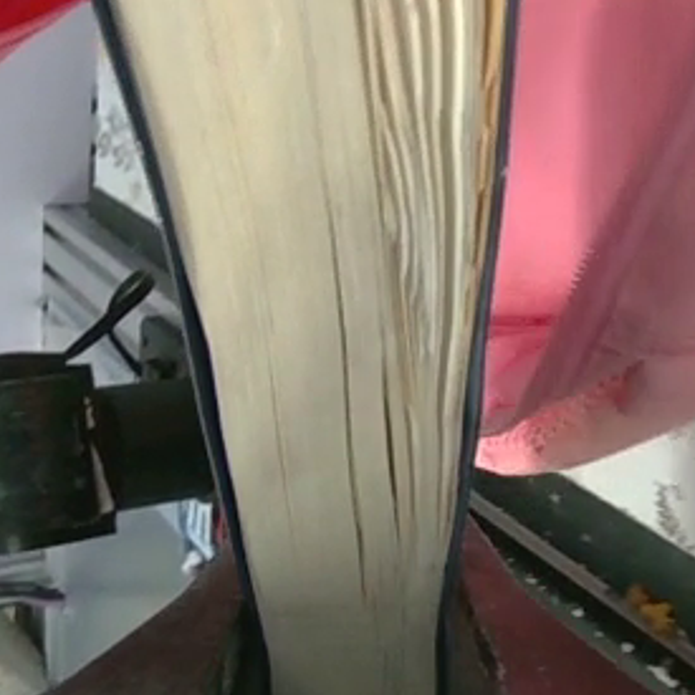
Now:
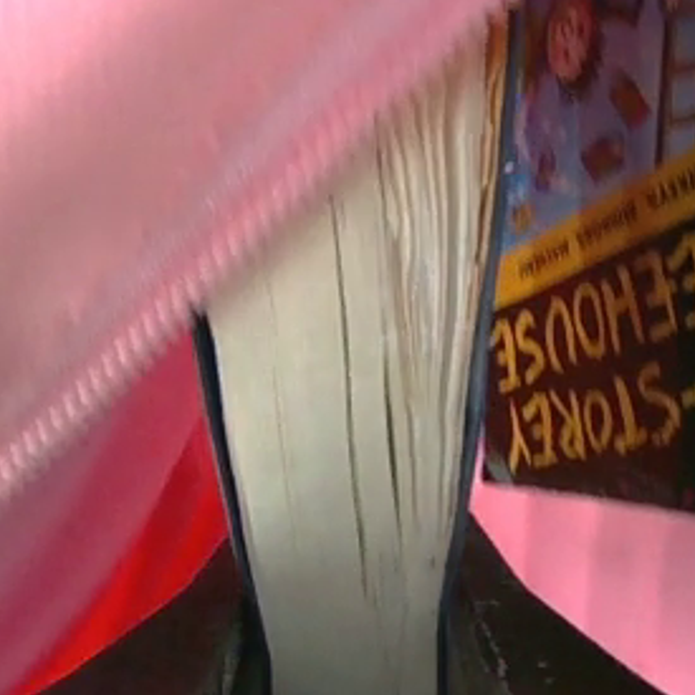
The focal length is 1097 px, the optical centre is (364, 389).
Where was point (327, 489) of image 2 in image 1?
moved
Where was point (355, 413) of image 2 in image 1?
moved
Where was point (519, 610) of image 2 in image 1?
on the gripper
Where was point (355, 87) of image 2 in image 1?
out of view
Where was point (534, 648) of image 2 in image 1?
on the gripper
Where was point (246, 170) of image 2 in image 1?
out of view
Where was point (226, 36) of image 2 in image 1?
out of view
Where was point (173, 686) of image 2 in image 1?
on the gripper
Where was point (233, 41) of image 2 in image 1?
out of view
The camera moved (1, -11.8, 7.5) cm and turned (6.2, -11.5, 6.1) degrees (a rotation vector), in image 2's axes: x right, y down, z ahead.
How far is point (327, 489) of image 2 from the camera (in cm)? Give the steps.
In image 1: it moved, so can't triangulate
Depth by eye: about 9.9 cm
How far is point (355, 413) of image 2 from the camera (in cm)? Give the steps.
In image 1: it moved, so can't triangulate
Depth by eye: about 9.7 cm
